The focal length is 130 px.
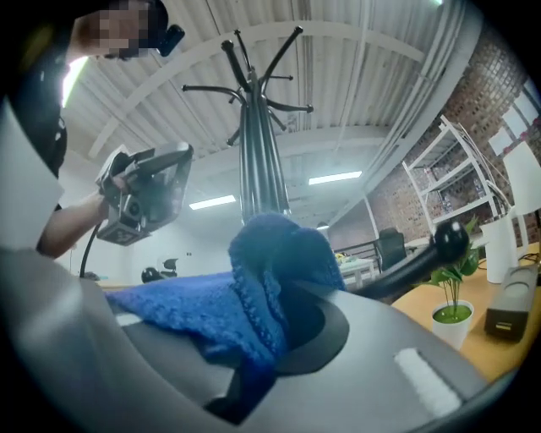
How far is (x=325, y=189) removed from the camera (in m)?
3.918

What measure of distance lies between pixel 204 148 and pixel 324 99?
219.5cm

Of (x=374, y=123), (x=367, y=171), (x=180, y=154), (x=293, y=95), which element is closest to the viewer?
(x=180, y=154)

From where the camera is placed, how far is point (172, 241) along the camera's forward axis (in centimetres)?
289.4

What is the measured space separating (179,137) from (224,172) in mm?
1254

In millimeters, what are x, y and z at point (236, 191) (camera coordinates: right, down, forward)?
(-1112, -641, 3687)

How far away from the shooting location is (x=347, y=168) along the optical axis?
3.101 m

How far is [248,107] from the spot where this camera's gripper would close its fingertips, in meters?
0.266

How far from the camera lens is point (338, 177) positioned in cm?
250.1

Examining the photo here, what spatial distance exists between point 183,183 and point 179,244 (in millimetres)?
4005

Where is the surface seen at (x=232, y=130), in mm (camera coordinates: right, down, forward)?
(-686, -1362, 1837)

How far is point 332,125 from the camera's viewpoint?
1.920 metres

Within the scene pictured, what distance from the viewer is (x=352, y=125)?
1.901 metres

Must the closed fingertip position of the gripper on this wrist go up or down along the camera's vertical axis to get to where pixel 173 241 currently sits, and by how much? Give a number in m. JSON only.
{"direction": "down", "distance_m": 0.736}

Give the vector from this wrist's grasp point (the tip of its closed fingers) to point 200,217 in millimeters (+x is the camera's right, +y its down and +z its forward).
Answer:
(-2554, 116, 4017)

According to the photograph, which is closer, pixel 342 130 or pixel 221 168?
pixel 342 130

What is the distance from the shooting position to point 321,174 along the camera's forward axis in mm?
3356

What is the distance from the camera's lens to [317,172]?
10.703 ft

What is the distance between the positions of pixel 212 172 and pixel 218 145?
0.502m

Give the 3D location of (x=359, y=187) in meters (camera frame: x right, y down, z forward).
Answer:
(2.841, -0.847, 3.693)

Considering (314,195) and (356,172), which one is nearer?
(356,172)

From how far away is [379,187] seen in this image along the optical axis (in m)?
2.843

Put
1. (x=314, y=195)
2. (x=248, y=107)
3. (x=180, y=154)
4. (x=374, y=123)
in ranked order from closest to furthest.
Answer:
(x=180, y=154)
(x=248, y=107)
(x=374, y=123)
(x=314, y=195)

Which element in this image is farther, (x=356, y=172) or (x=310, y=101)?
(x=356, y=172)

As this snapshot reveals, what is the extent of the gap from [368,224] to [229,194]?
4.528 meters

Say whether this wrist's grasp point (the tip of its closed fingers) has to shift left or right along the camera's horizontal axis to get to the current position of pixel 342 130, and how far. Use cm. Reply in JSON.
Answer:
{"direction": "right", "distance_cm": 106.1}

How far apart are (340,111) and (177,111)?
2515 millimetres
